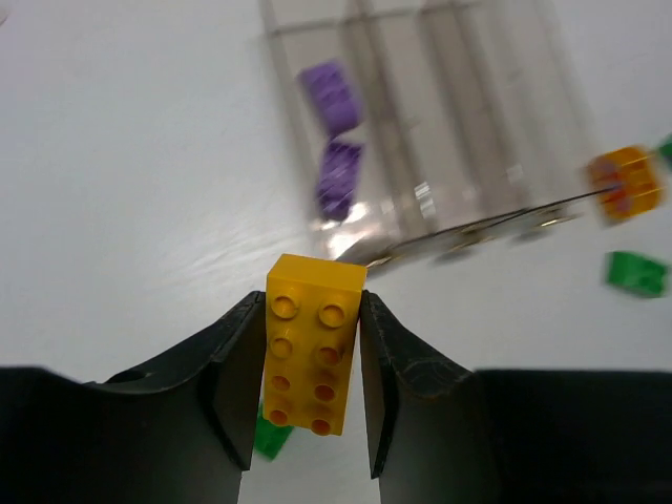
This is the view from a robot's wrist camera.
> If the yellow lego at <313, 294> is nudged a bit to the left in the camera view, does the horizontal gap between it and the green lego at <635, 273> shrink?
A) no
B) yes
A)
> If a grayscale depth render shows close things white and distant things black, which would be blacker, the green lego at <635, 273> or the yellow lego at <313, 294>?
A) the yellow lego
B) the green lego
B)
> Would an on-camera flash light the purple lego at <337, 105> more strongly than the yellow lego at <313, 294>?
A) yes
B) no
B)
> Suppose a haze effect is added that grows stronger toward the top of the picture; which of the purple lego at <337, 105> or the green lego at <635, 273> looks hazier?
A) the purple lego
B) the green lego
A)
